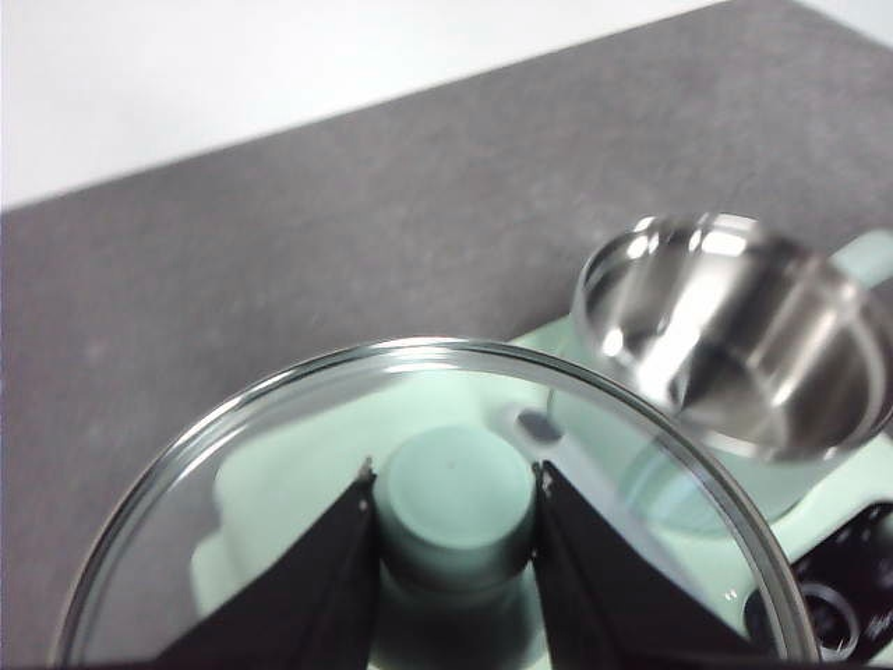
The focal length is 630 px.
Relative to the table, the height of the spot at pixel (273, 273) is 0 millimeters.
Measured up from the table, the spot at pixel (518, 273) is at 0 millimeters.
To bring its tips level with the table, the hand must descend 265 millimeters.
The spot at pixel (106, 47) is 114 millimeters above the table.
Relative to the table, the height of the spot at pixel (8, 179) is 24 millimeters.
